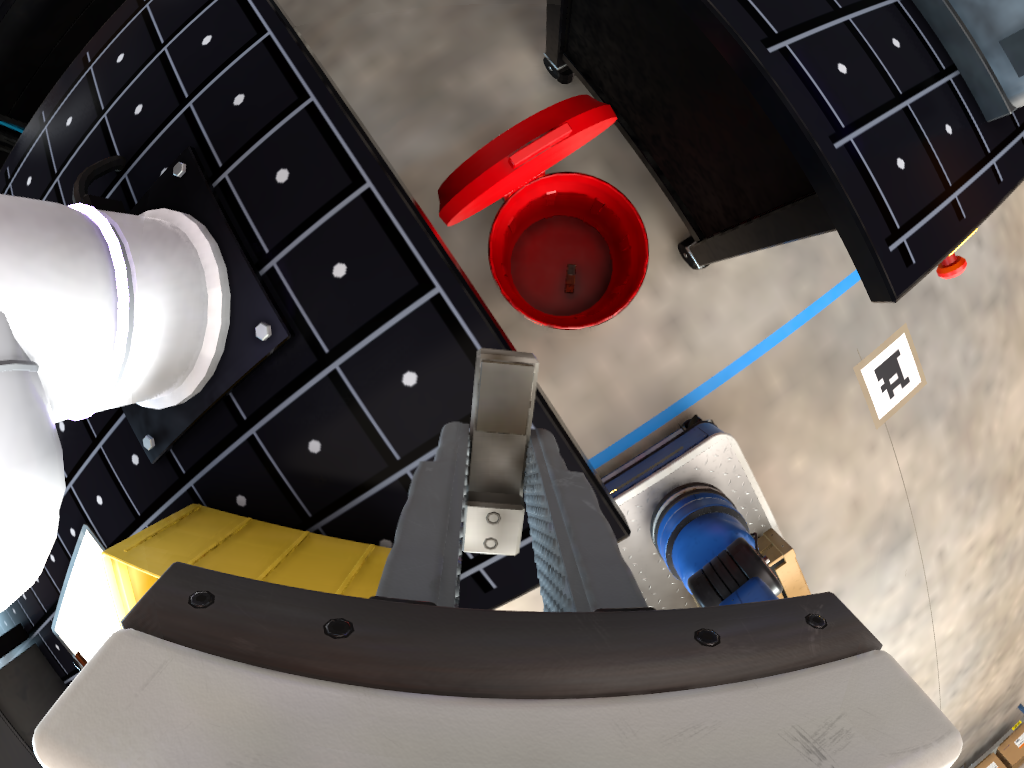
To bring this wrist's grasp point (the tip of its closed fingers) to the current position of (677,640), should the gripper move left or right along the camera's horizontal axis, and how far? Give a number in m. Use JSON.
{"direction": "right", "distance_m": 0.033}

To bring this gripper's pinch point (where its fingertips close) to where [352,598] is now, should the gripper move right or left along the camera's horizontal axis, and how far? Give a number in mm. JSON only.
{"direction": "left", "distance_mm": 19}

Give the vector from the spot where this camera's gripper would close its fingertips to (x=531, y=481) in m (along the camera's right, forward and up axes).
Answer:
(0.014, -0.033, -0.006)

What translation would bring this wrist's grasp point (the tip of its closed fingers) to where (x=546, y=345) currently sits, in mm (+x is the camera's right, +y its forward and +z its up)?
(103, 1133, 136)

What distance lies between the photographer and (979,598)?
1.39 metres

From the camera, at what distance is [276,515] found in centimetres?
37.5

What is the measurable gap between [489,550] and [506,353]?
80 millimetres

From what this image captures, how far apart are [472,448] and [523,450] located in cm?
2.0

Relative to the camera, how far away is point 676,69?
69.5 cm

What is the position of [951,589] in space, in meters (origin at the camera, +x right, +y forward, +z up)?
(1.961, 1.385, -0.917)

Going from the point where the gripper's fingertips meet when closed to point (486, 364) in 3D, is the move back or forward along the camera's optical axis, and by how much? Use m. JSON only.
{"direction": "back", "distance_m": 0.026}

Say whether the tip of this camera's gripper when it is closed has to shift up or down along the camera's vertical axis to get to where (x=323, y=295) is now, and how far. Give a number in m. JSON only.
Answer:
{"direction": "up", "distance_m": 0.096}

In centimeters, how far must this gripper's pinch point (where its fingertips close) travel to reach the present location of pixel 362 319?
19.1

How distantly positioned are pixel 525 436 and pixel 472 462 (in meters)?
0.02

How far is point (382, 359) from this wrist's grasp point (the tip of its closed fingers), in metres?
0.18

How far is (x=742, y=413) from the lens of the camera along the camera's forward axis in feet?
4.38

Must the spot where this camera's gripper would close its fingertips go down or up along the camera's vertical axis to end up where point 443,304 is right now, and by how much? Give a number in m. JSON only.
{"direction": "up", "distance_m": 0.086}

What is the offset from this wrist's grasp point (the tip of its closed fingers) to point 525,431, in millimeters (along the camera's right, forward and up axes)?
(12, -19, 11)

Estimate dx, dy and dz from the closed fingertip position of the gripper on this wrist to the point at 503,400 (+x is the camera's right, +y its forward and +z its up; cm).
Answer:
(0.4, -2.2, 2.3)

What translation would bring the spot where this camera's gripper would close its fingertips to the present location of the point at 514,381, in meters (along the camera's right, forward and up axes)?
(0.008, -0.024, 0.030)
